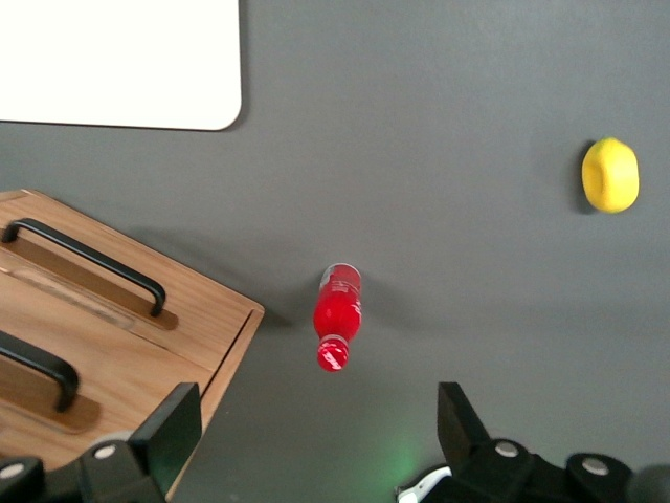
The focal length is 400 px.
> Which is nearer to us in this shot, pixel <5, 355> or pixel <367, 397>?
Pixel <5, 355>.
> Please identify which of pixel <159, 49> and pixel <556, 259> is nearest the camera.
Pixel <159, 49>.
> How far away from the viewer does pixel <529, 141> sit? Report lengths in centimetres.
47.2 cm.
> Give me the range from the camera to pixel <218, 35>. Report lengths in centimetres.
44.2 cm.
